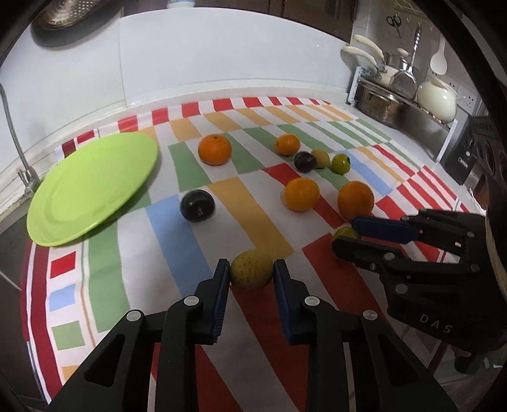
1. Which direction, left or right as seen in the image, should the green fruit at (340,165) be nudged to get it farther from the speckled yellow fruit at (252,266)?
right
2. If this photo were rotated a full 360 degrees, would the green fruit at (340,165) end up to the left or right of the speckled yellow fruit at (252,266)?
right
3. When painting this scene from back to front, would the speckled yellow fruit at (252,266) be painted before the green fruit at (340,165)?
no
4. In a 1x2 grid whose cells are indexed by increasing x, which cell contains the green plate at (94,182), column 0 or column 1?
column 0
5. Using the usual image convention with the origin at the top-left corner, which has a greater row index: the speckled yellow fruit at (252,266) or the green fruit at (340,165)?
the speckled yellow fruit
